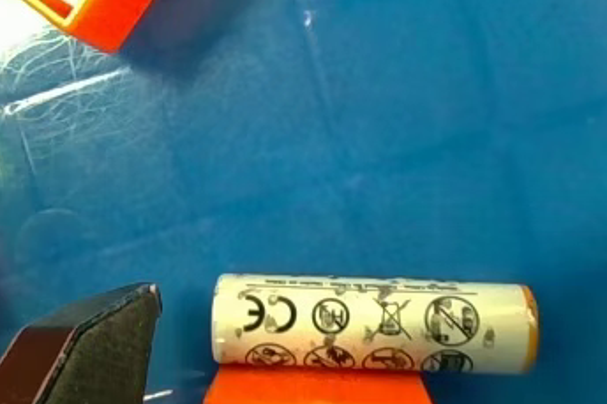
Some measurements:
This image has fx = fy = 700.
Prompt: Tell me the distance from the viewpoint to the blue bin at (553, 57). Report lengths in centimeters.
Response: 11.0 centimeters

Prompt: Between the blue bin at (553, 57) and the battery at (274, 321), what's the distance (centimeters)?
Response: 6.1 centimeters

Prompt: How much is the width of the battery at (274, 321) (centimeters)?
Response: 1.4 centimeters

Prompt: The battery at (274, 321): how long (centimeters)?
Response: 4.9 centimeters

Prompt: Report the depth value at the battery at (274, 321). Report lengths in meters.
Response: 0.105 meters

